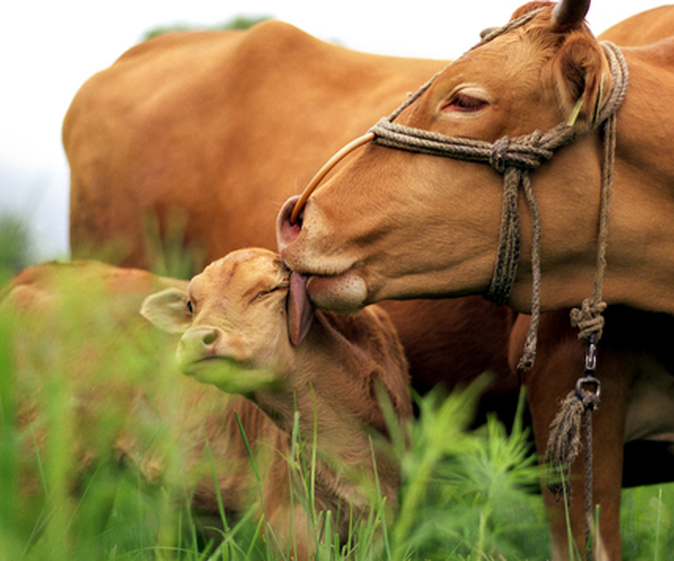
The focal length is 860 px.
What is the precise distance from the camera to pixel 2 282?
171cm

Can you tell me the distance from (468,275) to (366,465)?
700 mm

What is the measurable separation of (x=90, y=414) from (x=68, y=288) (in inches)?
62.6

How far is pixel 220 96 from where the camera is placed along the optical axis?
4650 millimetres

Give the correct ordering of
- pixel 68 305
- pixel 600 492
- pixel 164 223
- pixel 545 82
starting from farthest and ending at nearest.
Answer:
pixel 164 223
pixel 600 492
pixel 545 82
pixel 68 305

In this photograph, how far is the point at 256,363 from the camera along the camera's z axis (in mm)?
2429

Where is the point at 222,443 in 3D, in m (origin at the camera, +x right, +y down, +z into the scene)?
(-0.40, 0.57, 3.06)

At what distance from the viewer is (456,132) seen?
2.40 metres

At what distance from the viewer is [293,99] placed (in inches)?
174

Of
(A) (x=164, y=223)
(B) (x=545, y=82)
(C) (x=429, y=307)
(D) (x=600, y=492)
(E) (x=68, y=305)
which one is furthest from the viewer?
(A) (x=164, y=223)

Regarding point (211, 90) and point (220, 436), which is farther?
point (211, 90)

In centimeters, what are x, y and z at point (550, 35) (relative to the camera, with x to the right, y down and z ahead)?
(60, -68, 235)

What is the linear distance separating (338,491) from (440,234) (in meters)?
0.86

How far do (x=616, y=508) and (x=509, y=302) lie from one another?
84cm

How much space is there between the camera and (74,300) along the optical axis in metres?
1.54

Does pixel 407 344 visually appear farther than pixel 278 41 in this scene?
No

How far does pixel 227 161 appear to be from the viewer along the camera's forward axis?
4494mm

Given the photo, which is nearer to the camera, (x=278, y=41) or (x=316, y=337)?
(x=316, y=337)

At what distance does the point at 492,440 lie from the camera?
1753 millimetres

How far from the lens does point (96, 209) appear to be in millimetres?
4853

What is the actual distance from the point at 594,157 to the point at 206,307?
3.83 ft

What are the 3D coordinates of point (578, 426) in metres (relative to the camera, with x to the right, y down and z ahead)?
(0.70, 0.42, 2.48)

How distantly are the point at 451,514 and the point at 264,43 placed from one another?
10.5ft
